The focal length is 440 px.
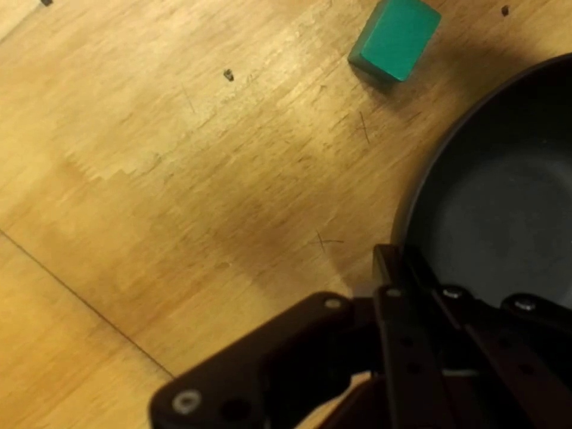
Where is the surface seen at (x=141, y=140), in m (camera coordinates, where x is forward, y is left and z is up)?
(0.228, 0.073, 0.038)

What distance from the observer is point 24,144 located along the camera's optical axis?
228 mm

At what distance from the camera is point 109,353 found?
0.26 metres

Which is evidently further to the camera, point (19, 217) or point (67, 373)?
point (67, 373)

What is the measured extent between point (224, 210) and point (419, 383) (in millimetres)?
172

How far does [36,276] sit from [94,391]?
0.251 feet

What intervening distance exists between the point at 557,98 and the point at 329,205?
0.388 ft

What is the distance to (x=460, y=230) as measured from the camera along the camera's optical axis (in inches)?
8.27

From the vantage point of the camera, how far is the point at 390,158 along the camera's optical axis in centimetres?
23.3

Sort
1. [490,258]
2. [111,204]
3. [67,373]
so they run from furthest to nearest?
[67,373], [111,204], [490,258]

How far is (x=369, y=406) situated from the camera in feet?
0.28

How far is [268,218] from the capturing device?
0.788ft

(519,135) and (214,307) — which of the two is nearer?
(519,135)

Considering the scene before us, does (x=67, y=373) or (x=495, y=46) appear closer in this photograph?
(x=495, y=46)

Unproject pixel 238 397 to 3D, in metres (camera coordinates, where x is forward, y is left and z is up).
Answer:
(0.088, 0.009, -0.037)

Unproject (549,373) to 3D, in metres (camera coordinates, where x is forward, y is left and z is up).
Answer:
(0.083, -0.052, -0.032)

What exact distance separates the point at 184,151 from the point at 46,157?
6.8cm

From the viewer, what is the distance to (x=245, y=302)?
0.831 feet

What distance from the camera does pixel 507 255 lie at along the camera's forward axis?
21.3 centimetres

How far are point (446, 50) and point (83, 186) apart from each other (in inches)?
7.84

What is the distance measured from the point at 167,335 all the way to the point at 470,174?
18.8 cm

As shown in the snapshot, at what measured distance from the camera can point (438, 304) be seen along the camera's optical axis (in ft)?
0.39

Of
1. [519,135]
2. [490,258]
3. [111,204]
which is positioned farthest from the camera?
[111,204]
